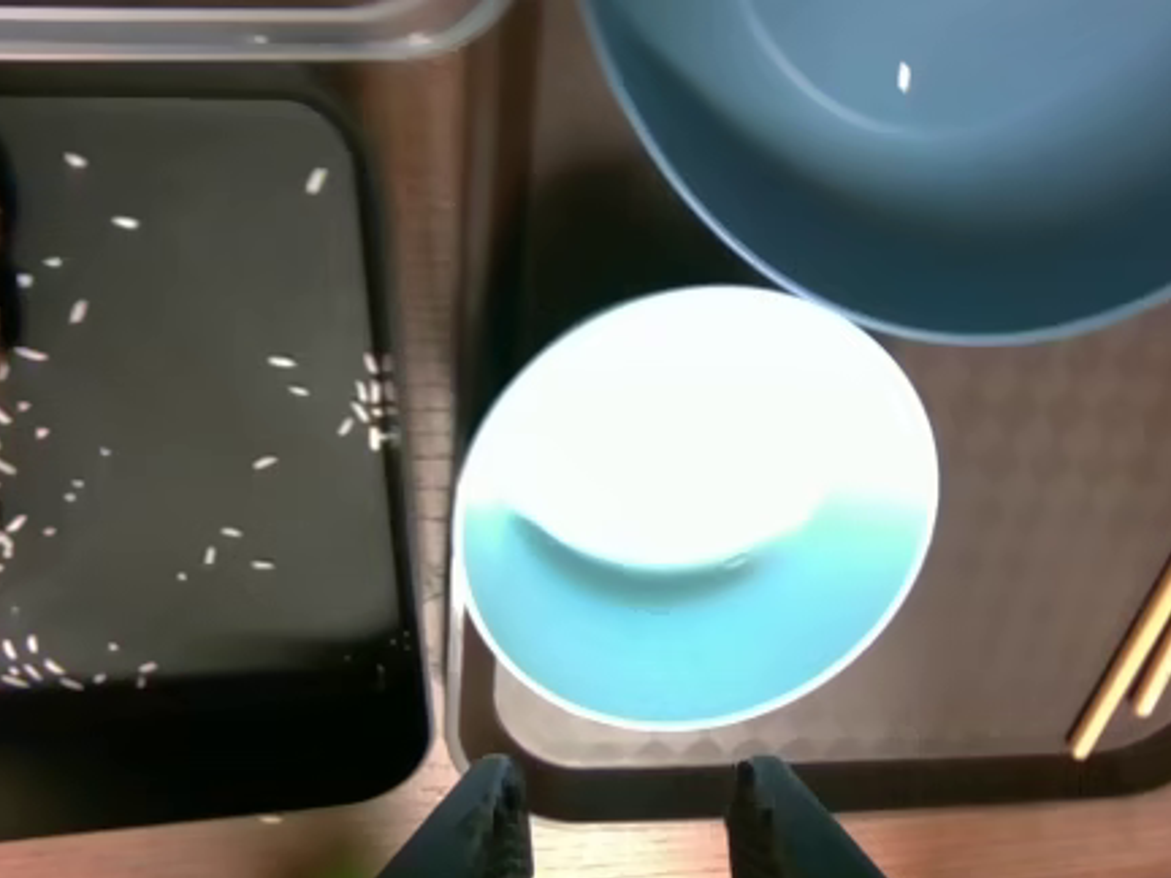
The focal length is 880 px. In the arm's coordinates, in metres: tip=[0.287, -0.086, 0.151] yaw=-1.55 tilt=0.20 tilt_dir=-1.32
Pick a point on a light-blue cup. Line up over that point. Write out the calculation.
Light-blue cup: pixel (697, 491)
Where the gripper would land: (526, 424)
Error right in the image ≈ 0.051 m
Error up in the image ≈ -0.036 m
Image right, in the arm's axes = (cos(yaw), sin(yaw)) = (cos(-1.55), sin(-1.55)) = (0.021, -1.000)
Image up, in the arm's axes = (-sin(yaw), cos(yaw)) = (1.000, 0.021)
Move = error right · image right + error up · image up = 0.051 · (0.021, -1.000) + (-0.036) · (1.000, 0.021) = (-0.035, -0.052) m
Goal = tip + move = (0.287, -0.086) + (-0.035, -0.052) = (0.252, -0.138) m
Length of the move = √((-0.035)² + (-0.052)²) = 0.063 m
Already lined up (within 0.02 m)? 0.063 ≥ 0.02, so no
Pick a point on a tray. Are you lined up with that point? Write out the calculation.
Tray: pixel (277, 719)
Where the gripper would land: (526, 424)
Error right in the image ≈ -0.075 m
Error up in the image ≈ -0.100 m
Image right, in the arm's axes = (cos(yaw), sin(yaw)) = (cos(-1.55), sin(-1.55)) = (0.021, -1.000)
Image up, in the arm's axes = (-sin(yaw), cos(yaw)) = (1.000, 0.021)
Move = error right · image right + error up · image up = -0.075 · (0.021, -1.000) + (-0.100) · (1.000, 0.021) = (-0.102, 0.073) m
Goal = tip + move = (0.287, -0.086) + (-0.102, 0.073) = (0.185, -0.013) m
Length of the move = √((-0.102)² + 0.073²) = 0.125 m
Lined up (within 0.02 m)? 0.125 ≥ 0.02, so no
